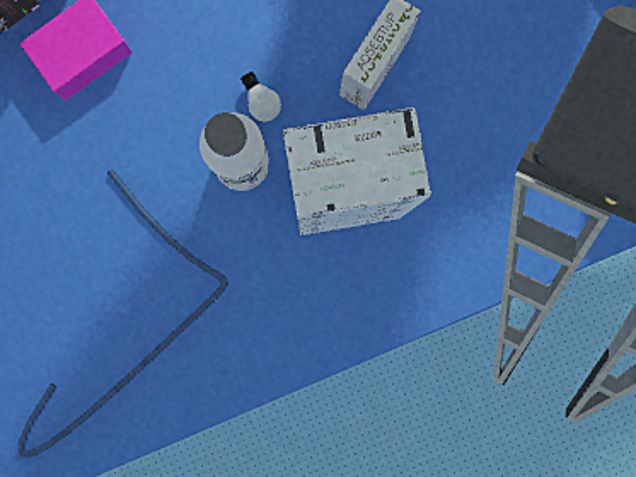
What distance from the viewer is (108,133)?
0.688 m

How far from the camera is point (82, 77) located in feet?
2.197

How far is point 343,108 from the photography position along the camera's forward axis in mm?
692

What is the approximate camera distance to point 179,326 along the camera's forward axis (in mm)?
672

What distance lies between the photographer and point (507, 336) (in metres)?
0.319

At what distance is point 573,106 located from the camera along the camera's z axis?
26.5 cm

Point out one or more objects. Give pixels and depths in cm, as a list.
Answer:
- bottle (234, 150): 54.8 cm
